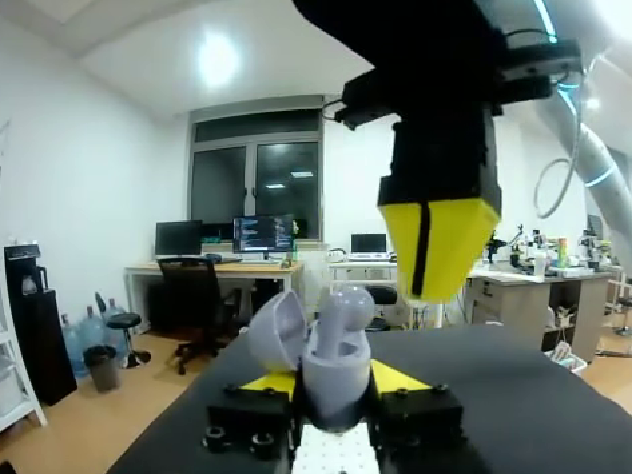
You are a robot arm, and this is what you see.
How much distance separates the camera from the surface at x=239, y=180? Answer in feet. Just the number.
10.0

Determine whether the lavender earbud case at pixel x=333, y=355 or the surface at x=345, y=208 is closer to the camera.
lavender earbud case at pixel x=333, y=355

distance camera the surface at x=191, y=228
Answer in feet. Just the number.
8.5

Tell me the distance from the viewpoint to the surface at x=553, y=227. Answer in feet. Just the number.
7.6

how far between the surface at x=380, y=167 and the lavender earbud case at pixel x=333, y=355
Answer in feet. Just the number.
9.4

What's the length of the vector from the surface at x=239, y=180 to the surface at x=191, y=228? Answer in feet. Just the number.
2.6

What's the depth to the surface at x=380, y=167? Answer in feet. Just the number.
9.1

